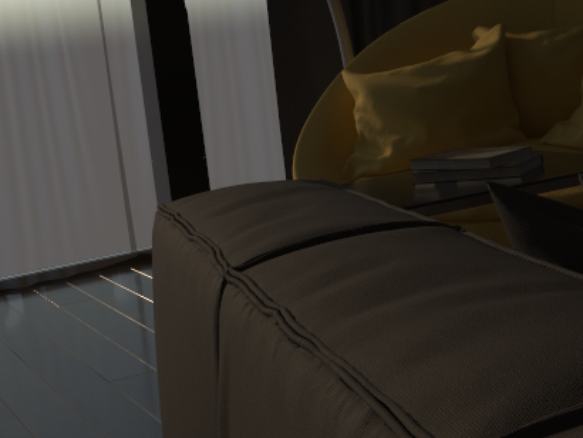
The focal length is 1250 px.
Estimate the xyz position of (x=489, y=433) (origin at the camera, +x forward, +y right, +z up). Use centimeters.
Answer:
(70, 11, -12)

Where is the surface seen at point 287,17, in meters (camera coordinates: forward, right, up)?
(5.32, -0.02, 0.85)

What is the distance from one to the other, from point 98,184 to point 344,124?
1.54 meters

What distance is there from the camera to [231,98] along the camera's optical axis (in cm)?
559

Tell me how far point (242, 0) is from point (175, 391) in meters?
4.10

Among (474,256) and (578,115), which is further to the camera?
(578,115)

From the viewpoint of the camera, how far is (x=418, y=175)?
2527mm

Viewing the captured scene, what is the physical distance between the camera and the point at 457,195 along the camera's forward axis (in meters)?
2.29

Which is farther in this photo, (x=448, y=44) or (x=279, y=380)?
(x=448, y=44)

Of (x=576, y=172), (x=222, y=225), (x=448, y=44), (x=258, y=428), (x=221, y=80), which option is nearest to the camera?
(x=258, y=428)

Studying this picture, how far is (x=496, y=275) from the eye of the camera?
3.49 ft

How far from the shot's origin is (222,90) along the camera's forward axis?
5.58 meters

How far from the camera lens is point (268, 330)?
112 cm

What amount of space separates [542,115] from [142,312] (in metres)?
1.54

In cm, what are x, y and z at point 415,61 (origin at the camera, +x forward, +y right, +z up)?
(433, 43, 54)

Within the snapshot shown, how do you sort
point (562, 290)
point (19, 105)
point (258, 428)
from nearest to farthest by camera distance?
point (562, 290) → point (258, 428) → point (19, 105)

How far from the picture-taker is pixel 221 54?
5.56 metres

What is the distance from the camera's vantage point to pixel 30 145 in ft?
17.3

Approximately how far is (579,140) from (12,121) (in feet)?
8.12

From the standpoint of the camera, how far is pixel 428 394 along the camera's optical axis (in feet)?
2.59

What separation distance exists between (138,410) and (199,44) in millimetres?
2508

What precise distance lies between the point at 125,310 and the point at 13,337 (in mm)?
377

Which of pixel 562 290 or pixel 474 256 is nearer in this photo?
pixel 562 290
